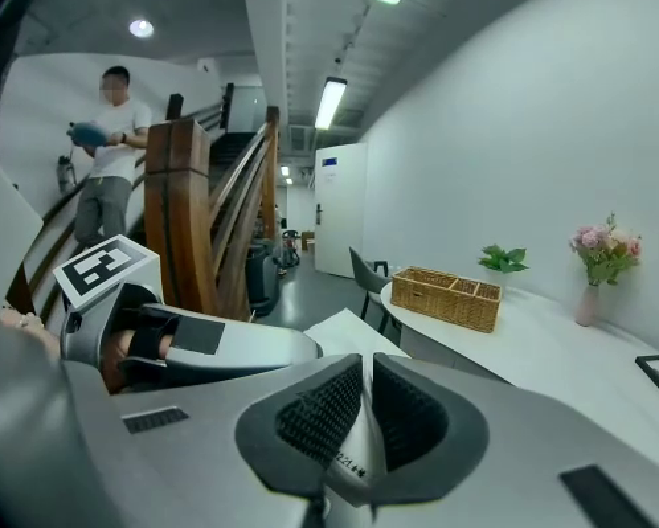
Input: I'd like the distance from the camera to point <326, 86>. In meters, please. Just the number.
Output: 1.63
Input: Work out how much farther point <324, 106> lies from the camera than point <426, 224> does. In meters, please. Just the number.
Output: 0.69
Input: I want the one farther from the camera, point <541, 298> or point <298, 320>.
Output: point <298, 320>
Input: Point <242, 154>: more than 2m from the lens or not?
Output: no
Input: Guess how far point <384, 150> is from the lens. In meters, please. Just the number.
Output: 2.01
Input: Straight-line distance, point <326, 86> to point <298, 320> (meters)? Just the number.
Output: 2.40
